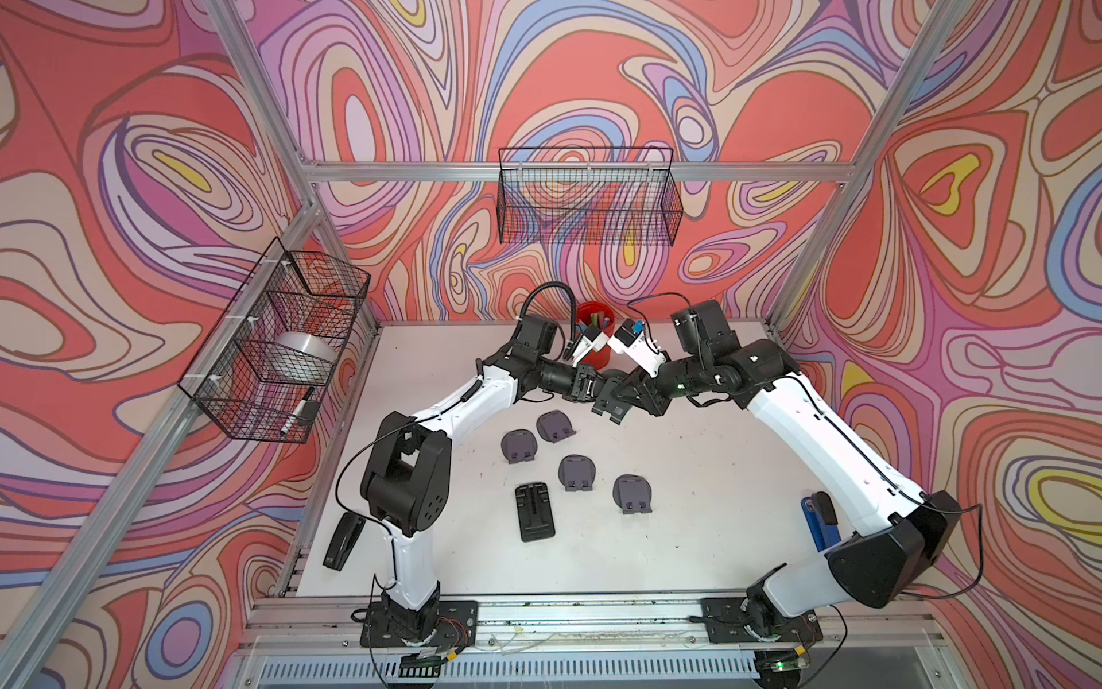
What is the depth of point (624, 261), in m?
1.118
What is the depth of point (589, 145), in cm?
90.0
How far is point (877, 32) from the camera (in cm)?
74.7
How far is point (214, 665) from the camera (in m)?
0.679
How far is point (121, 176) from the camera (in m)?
0.539
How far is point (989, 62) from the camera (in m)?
0.647
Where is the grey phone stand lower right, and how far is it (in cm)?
(632, 494), 89.4 cm
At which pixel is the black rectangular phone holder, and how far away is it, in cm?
(535, 512), 85.4 cm
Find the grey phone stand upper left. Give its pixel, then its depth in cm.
(553, 425), 99.8 cm
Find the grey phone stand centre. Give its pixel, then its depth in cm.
(577, 473), 92.4 cm
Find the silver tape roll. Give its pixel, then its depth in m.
(294, 357), 0.708 m
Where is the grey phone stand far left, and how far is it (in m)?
(519, 445), 0.969 m
